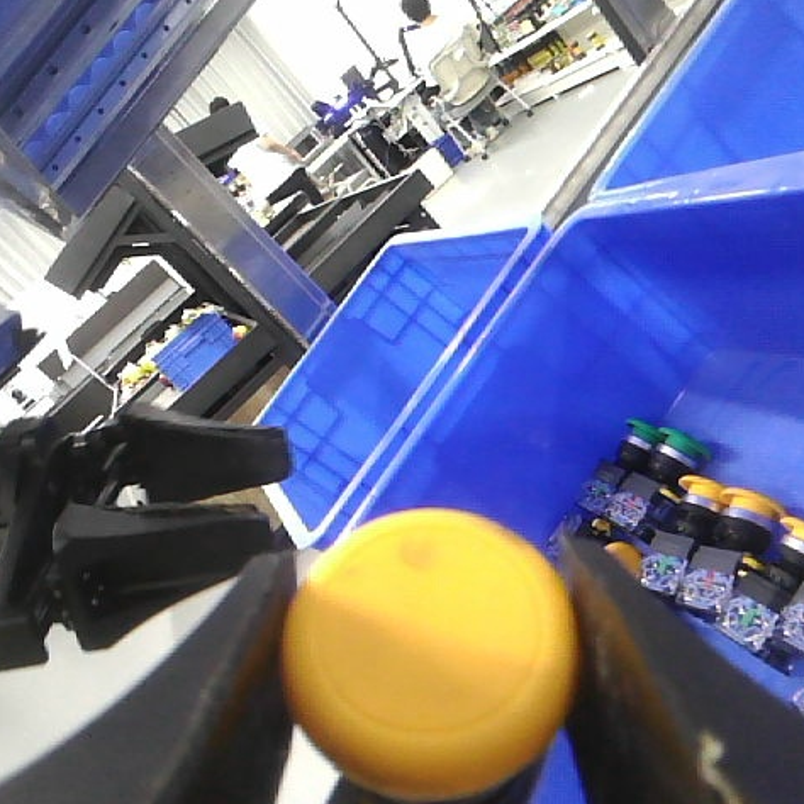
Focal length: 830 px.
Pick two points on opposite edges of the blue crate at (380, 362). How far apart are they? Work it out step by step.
Physical size ≈ 31.7 cm
Edge pixels: (277, 507), (469, 236)
Apparent size = sqrt((469 - 277)^2 + (507 - 236)^2) = 332 px
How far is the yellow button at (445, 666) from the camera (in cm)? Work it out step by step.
Physical size ≈ 3.6 cm
Edge pixels: (329, 550), (535, 757)
Apparent size = sqrt((535 - 329)^2 + (757 - 550)^2) = 292 px
Distance = focal length * physical size / apparent size = 830 * 3.6 / 292 = 10.2 cm
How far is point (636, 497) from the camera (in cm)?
56.8
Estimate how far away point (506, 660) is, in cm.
9.8
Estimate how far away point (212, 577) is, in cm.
32.8
